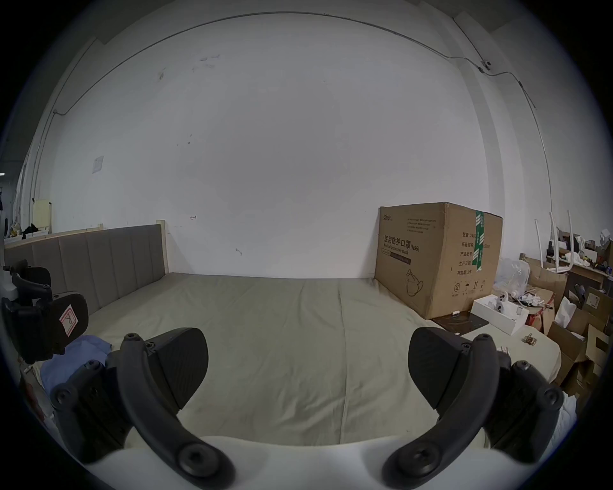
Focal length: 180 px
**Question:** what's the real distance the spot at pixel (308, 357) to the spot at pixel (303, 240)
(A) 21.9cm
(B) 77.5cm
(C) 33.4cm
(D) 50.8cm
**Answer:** B

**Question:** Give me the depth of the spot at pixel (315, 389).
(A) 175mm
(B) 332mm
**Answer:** B

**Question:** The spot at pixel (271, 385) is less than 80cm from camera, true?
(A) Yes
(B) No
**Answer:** A

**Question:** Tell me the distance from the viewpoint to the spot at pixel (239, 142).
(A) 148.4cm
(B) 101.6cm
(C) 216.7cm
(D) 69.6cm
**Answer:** B

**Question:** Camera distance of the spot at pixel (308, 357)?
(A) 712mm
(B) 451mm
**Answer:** B

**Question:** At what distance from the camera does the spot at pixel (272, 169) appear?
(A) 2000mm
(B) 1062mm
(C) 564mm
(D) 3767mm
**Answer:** B

